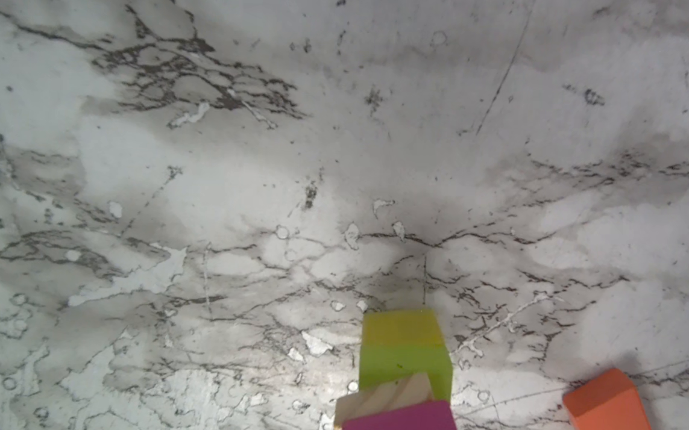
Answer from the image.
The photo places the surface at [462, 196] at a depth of 16 centimeters.
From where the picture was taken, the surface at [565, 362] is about 17 centimeters away.
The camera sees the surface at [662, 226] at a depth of 15 centimeters.
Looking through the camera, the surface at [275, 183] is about 16 centimeters away.
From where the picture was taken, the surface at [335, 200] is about 16 centimeters away.
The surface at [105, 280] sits 17 centimeters from the camera.
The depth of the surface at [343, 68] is 15 centimeters.
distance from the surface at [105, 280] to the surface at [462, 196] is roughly 14 centimeters
